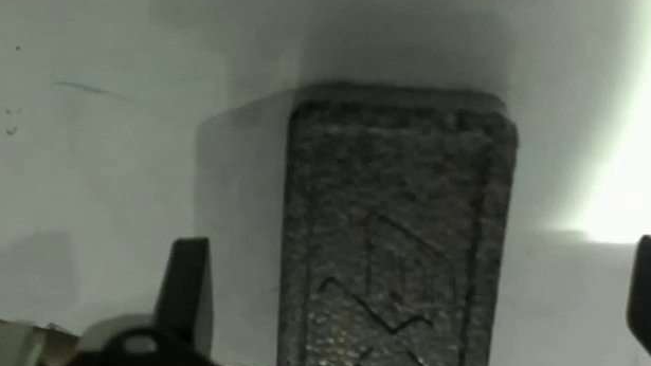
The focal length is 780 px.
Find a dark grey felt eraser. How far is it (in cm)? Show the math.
Location: (401, 153)
Endpoints: (281, 255), (500, 269)
Apparent span = √((500 − 281)² + (269 − 255)²) = 219 px
Actual span ≈ 4.9 cm
Distance = focal length × actual span ÷ apparent span = 780 × 4.9 ÷ 219 = 17.5 cm
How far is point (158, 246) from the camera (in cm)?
21.1
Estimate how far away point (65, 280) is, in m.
0.22
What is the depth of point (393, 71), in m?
0.19
